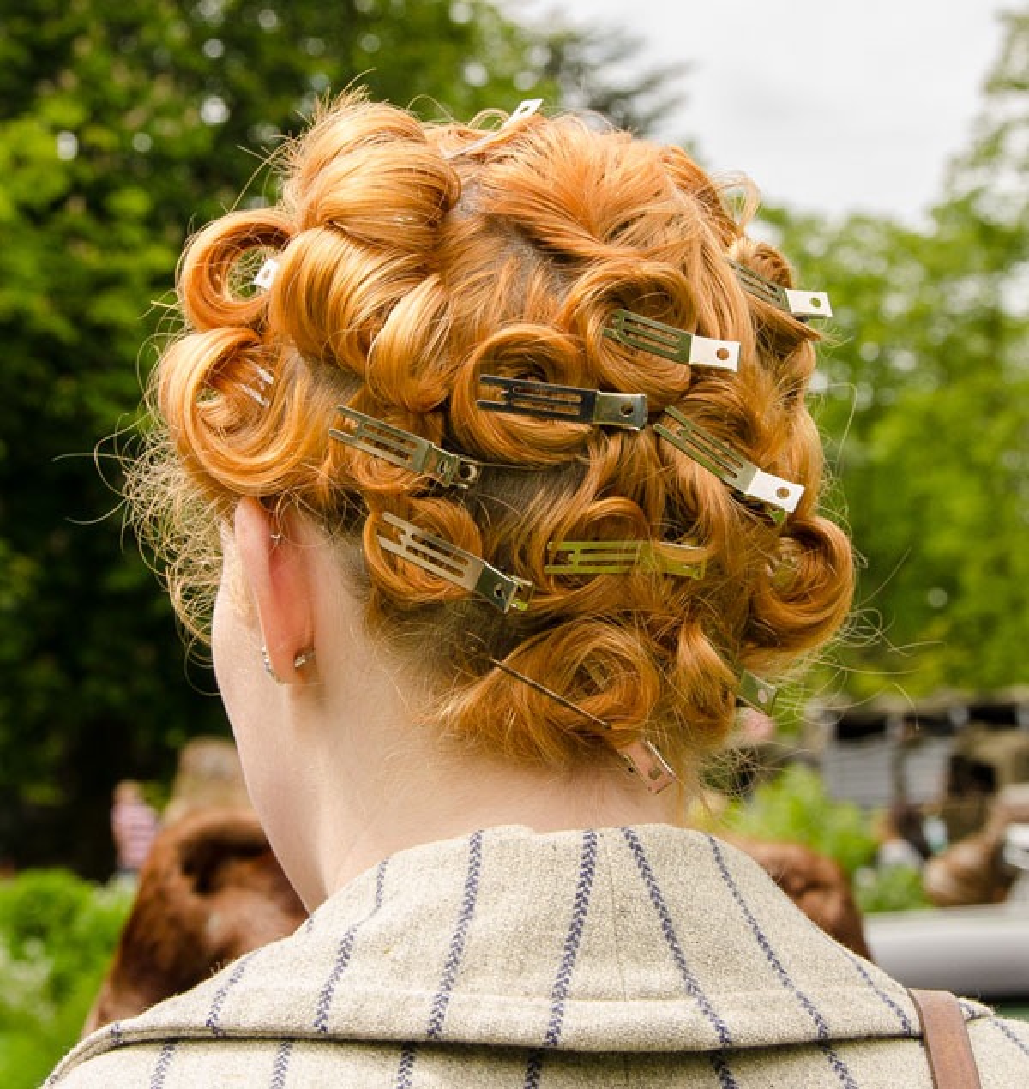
the jacket collar at 546,956 depth (from camera) (centimeters): 72.0
the spot at 693,582 depth (from camera) (centimeters): 78.7
the spot at 467,210 depth (from camera) (centimeters): 79.4
the spot at 462,266 depth (from camera) (centimeters): 77.8
the spot at 578,324 depth (from camera) (centimeters): 77.1
